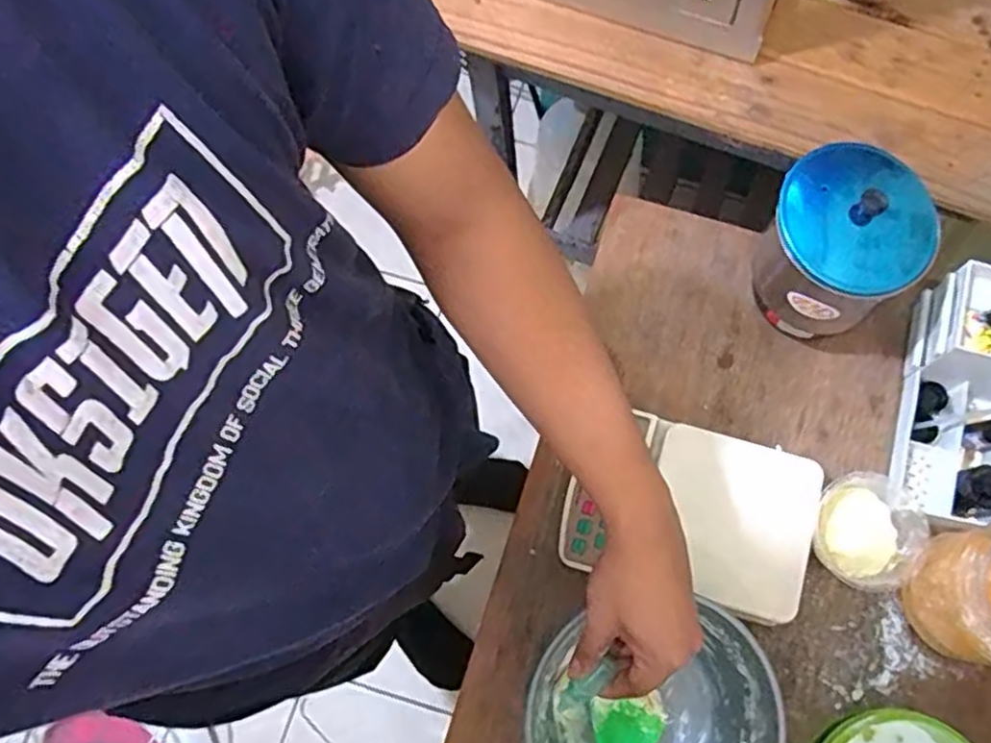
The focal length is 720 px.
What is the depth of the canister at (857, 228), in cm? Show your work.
Endpoints: (843, 141), (843, 332)
Physical size ≈ 18.0 cm
Size in the image = 332 - 141 = 191 px
Depth = focal length · physical size / size in the image = 720 · 18.0 / 191 = 67.9 cm
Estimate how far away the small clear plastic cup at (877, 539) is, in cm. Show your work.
Endpoints: (871, 472), (871, 591)
Physical size ≈ 11.0 cm
Size in the image = 591 - 472 = 119 px
Depth = focal length · physical size / size in the image = 720 · 11.0 / 119 = 66.6 cm
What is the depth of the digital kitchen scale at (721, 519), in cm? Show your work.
Endpoints: (567, 484), (810, 551)
Physical size ≈ 23.4 cm
Size in the image = √((810 - 567)² + (551 - 484)²) = 252 px
Depth = focal length · physical size / size in the image = 720 · 23.4 / 252 = 66.9 cm
